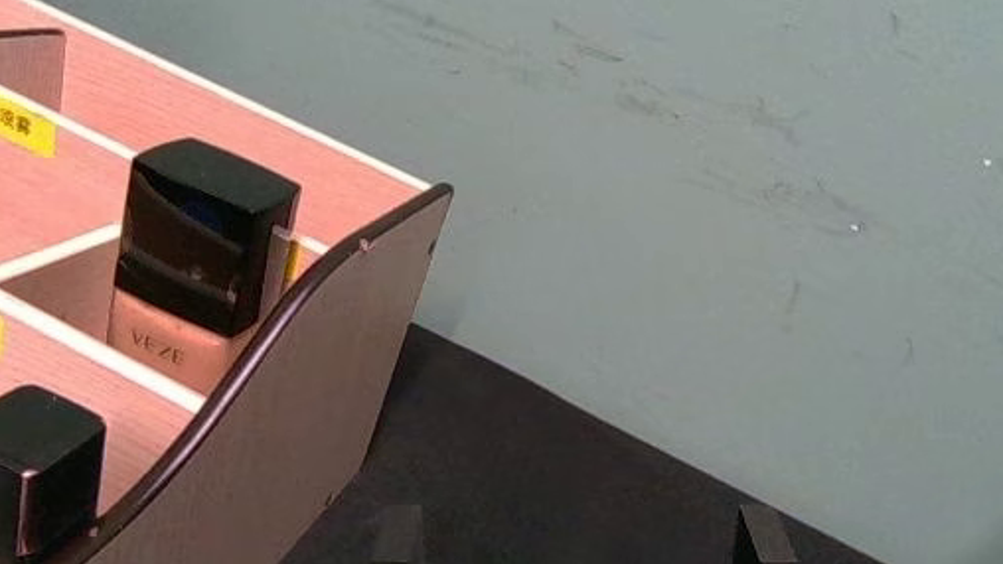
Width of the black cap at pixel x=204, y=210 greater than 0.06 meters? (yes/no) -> No
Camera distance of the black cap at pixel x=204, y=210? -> The depth is 0.198 meters.
